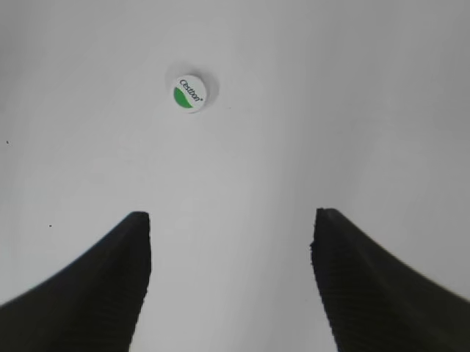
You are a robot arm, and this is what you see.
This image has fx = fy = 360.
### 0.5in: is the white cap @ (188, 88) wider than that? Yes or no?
yes

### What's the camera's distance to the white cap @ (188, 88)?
about 0.28m

